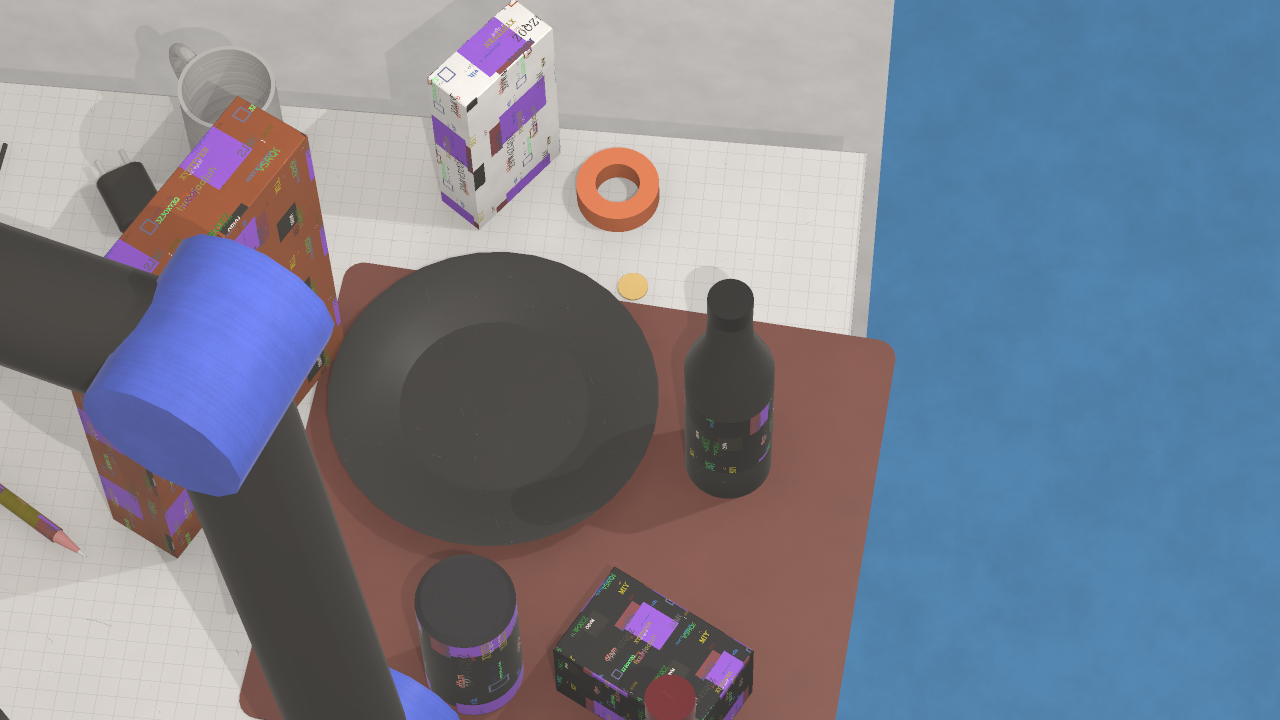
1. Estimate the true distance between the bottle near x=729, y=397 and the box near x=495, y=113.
0.28 meters.
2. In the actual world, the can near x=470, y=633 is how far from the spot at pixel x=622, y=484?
0.21 meters.
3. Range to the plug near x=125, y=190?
2.65 meters.
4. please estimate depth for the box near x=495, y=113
2.55 meters.
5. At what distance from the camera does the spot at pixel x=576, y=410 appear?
2.58 meters.
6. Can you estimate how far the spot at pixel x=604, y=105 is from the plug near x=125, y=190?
0.56 meters.
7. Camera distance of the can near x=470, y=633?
2.38 meters.
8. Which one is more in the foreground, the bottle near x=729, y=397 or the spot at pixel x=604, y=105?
The bottle near x=729, y=397.
